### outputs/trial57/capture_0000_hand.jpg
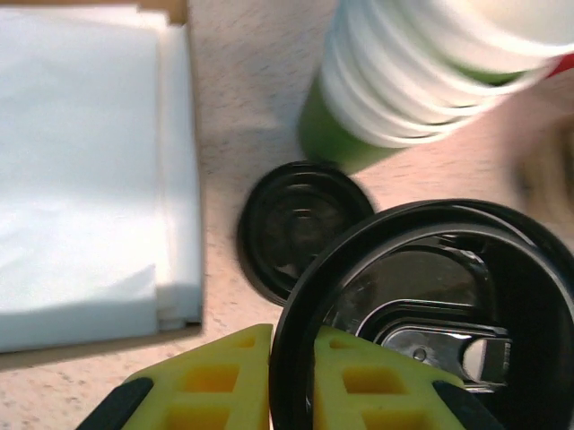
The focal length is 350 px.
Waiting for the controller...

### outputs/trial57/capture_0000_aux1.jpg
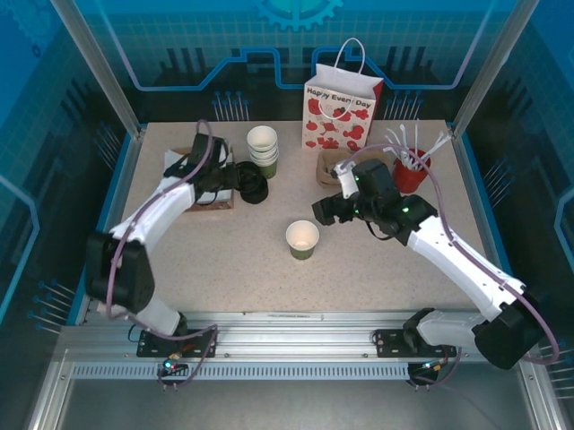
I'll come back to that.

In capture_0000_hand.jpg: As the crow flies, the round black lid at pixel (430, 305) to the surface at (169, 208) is 168 millimeters.
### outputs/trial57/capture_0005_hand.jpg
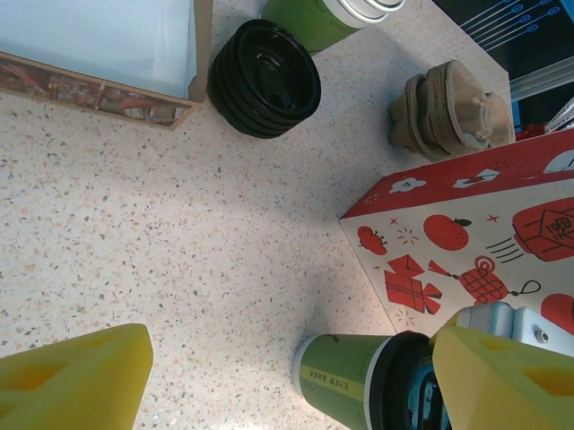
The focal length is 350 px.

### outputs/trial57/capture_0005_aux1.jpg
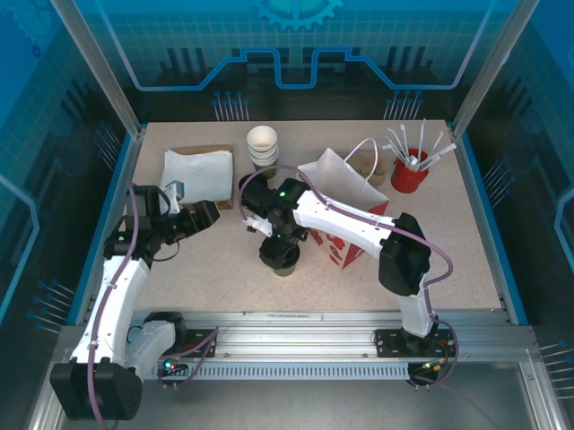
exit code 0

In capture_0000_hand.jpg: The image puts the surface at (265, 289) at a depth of 203 millimeters.
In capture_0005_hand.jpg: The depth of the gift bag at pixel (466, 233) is 295 millimeters.
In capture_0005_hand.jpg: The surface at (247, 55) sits 287 millimeters from the camera.
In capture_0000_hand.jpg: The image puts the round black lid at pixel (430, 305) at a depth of 107 millimeters.
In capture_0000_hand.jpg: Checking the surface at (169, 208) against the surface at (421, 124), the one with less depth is the surface at (421, 124).
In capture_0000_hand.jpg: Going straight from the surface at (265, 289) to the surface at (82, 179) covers 129 millimeters.
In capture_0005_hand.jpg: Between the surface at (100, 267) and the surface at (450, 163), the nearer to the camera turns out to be the surface at (100, 267).
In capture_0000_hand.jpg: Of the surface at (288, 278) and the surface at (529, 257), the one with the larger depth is the surface at (288, 278).
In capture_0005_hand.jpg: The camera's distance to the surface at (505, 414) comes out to 63 millimeters.
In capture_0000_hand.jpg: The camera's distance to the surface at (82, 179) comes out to 211 millimeters.
